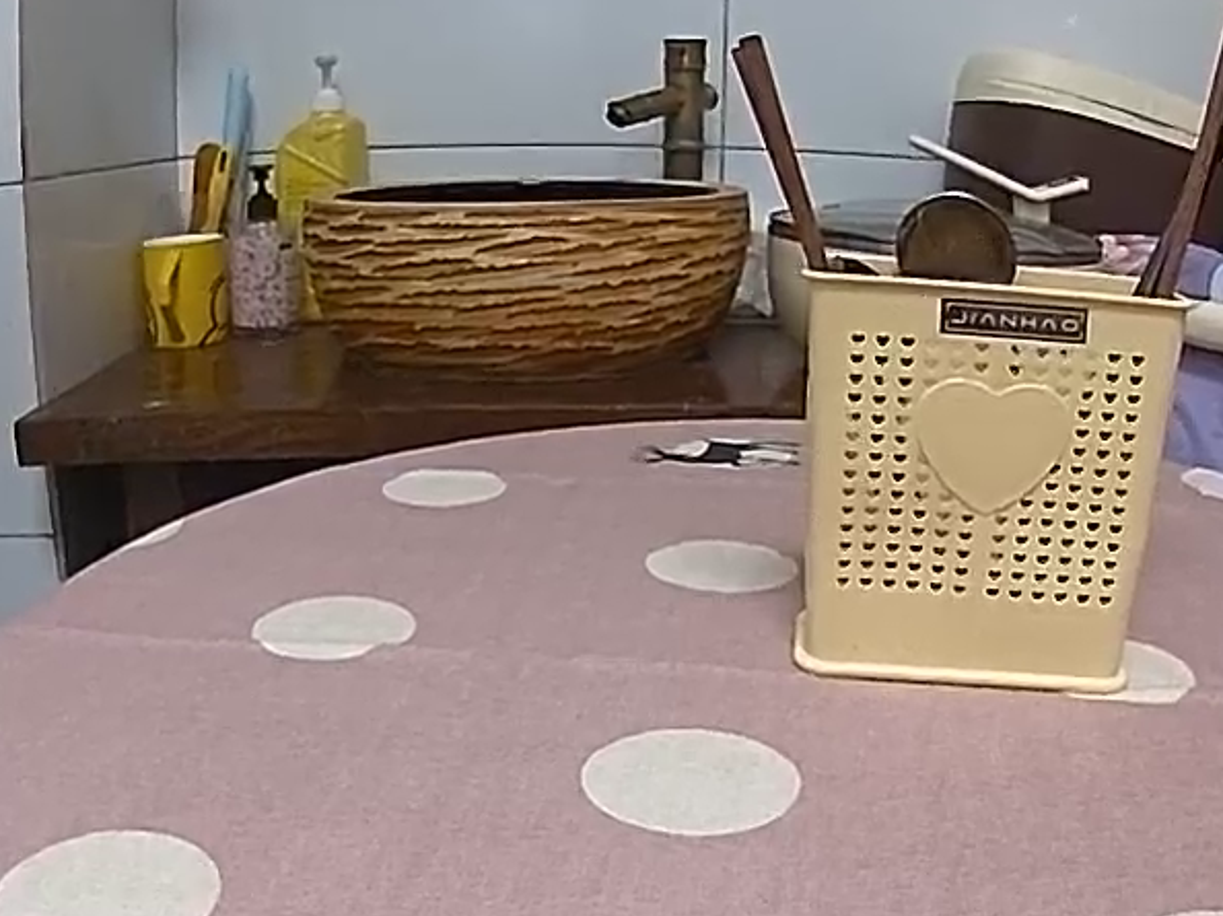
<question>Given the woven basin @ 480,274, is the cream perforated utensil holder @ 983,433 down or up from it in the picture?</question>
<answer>Down</answer>
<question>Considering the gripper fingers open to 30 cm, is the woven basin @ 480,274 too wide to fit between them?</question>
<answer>Nope</answer>
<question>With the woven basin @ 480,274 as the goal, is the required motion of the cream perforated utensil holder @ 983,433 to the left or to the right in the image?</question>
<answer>Left</answer>
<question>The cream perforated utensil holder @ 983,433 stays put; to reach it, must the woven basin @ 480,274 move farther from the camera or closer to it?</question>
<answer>Closer</answer>
